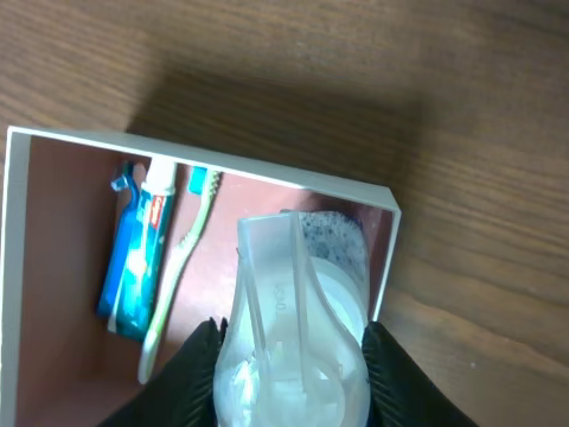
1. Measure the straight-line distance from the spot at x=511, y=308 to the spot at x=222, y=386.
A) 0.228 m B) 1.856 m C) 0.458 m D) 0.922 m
A
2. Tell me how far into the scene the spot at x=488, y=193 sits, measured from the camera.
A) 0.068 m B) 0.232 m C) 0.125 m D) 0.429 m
B
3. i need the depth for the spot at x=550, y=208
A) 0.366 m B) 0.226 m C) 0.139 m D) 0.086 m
B
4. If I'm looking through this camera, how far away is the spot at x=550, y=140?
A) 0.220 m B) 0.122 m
A
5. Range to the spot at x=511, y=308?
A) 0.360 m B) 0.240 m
B
